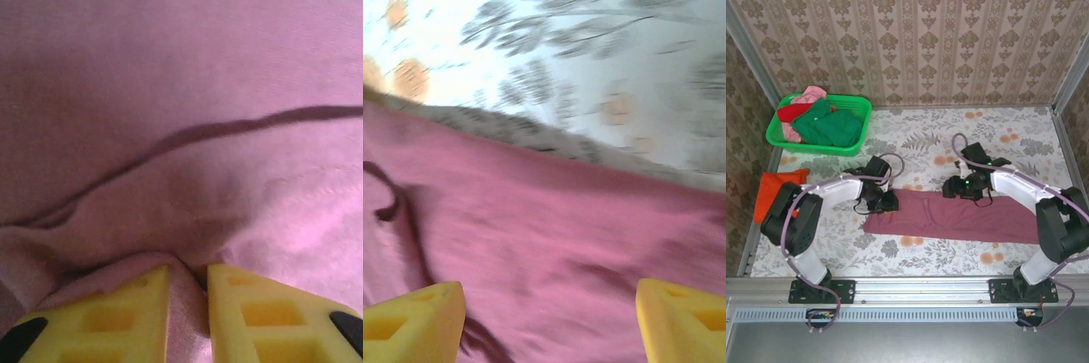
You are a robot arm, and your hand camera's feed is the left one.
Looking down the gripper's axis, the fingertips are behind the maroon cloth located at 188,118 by 1 cm.
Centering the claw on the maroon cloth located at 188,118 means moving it 0 cm left and 4 cm up.
